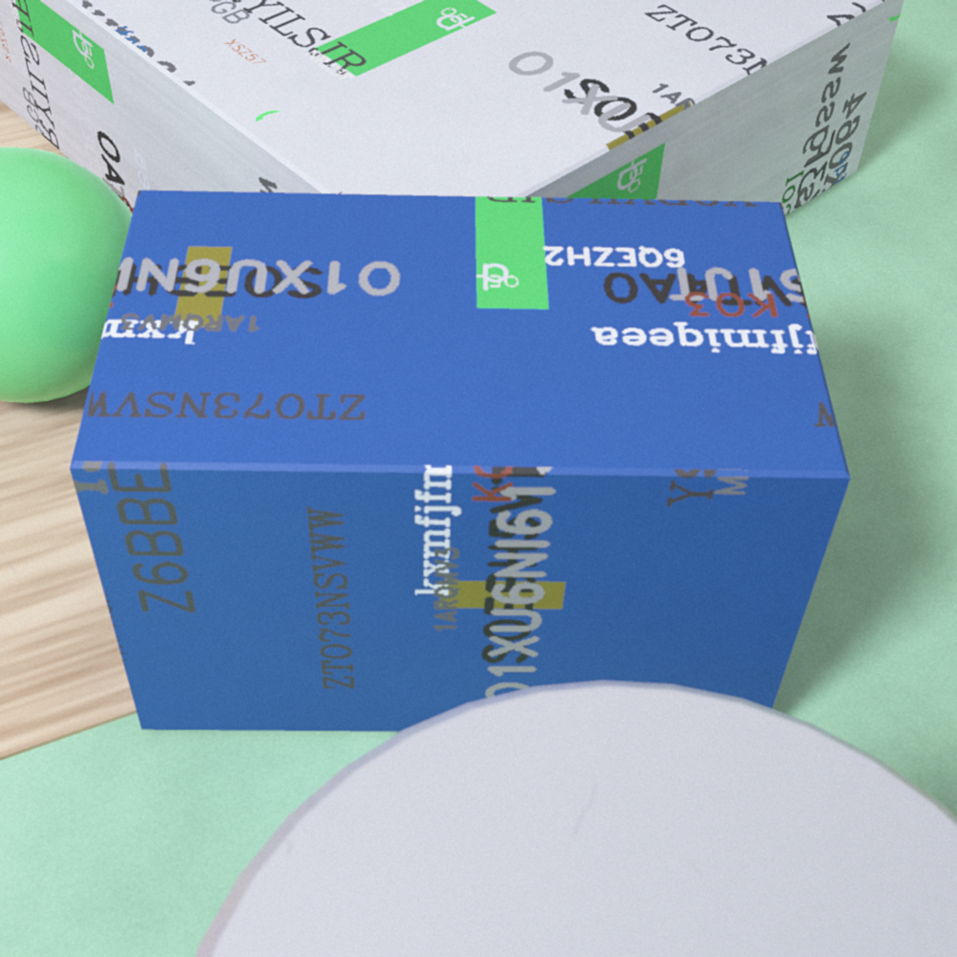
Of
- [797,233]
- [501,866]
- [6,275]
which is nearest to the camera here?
[501,866]

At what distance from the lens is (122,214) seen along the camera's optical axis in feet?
1.02

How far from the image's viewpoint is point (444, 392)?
0.749ft

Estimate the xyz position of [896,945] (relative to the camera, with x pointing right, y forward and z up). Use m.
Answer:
(0.036, 0.121, -0.040)

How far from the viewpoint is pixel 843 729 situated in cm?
27.9

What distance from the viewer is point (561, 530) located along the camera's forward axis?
22.8cm

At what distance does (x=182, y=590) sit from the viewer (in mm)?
239

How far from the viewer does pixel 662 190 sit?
1.094 feet

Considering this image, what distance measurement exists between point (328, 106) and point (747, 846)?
0.749 feet

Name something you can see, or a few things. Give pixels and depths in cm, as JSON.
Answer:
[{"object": "box", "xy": [451, 453], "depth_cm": 21.9}]

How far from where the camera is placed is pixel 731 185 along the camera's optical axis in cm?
35.5

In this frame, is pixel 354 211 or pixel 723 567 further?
pixel 354 211

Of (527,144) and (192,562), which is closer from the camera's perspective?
(192,562)

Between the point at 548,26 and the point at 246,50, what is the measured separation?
7.3 cm

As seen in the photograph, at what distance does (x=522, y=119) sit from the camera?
0.31 metres

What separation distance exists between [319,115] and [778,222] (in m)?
0.11

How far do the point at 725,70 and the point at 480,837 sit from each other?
0.809 ft

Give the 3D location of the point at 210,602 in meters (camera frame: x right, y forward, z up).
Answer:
(-0.046, 0.242, -0.021)
